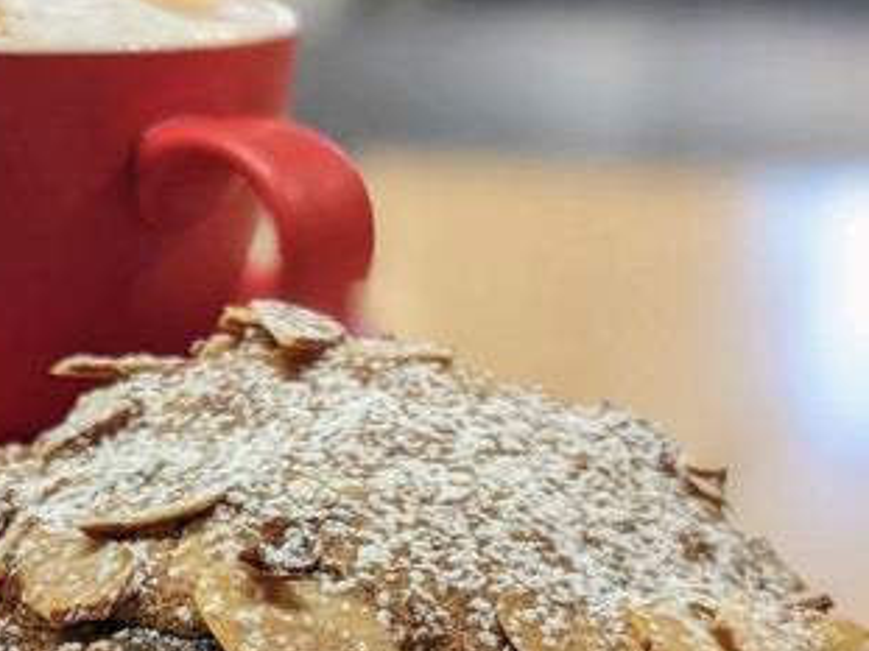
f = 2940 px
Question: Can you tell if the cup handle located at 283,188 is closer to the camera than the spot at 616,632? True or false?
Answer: False

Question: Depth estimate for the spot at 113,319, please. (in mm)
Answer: Estimated at 414mm.

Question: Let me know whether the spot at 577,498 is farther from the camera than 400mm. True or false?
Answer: False

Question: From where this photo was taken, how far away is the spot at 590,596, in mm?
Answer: Approximately 295mm.

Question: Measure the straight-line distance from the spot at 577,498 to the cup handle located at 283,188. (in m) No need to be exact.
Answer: About 0.09m, straight-line.

